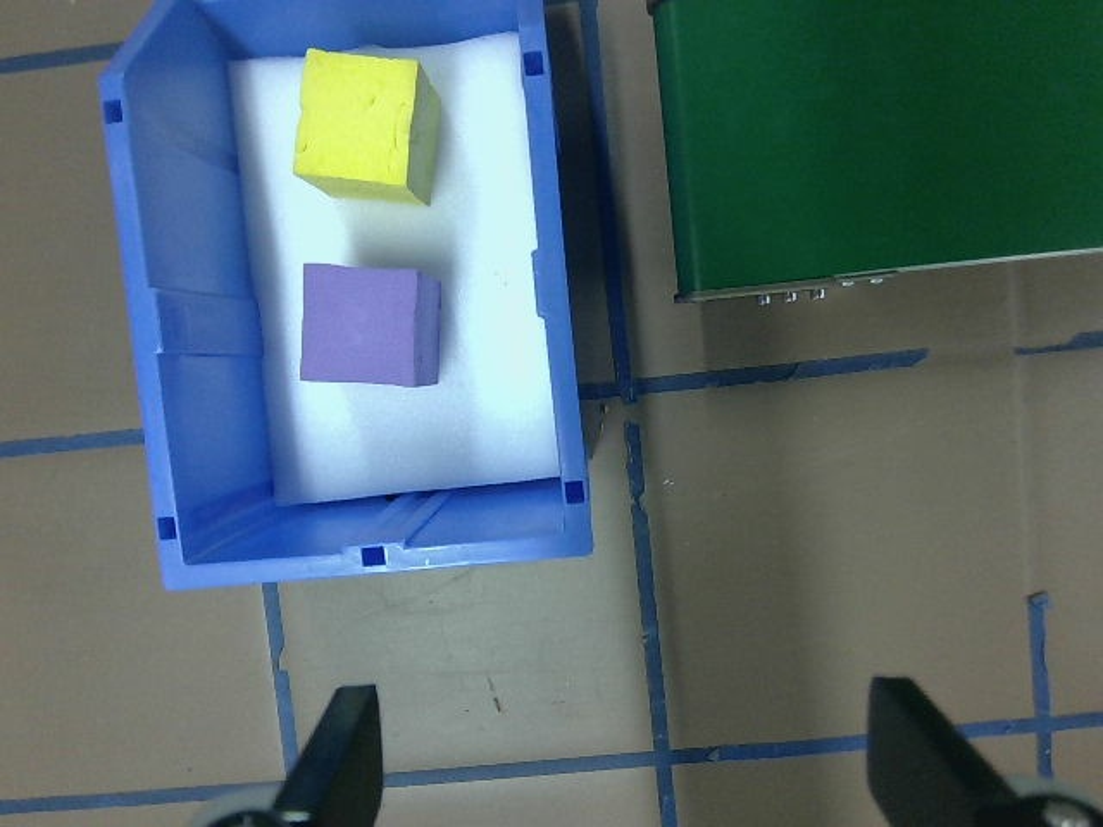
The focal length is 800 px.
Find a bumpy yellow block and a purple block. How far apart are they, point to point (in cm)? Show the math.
Bumpy yellow block: at (369, 124), depth ≈ 39.9 cm
Purple block: at (369, 319), depth ≈ 41.0 cm
Difference across the image ≈ 9.6 cm
Depth difference = 41.0 − 39.9 = 1.1 cm
Total distance = √(difference across the image² + depth difference²) = √(9.6² + 1.1²) = 9.7 cm
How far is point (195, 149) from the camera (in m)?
0.422
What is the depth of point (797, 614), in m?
0.508
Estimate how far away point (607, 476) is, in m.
0.506
